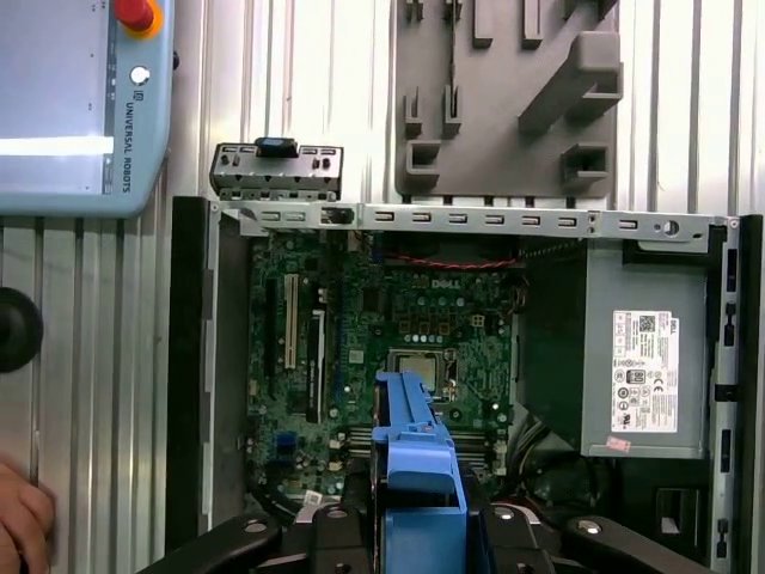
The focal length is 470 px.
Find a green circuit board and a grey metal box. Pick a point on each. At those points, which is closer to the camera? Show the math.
Green circuit board: pixel (341, 313), depth ≈ 42.6 cm
Grey metal box: pixel (571, 382), depth ≈ 31.7 cm
Depths: 31.7 < 42.6
Closer to the camera: grey metal box
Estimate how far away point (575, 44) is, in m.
0.315
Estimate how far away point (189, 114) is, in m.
0.457
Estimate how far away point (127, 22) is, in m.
0.399
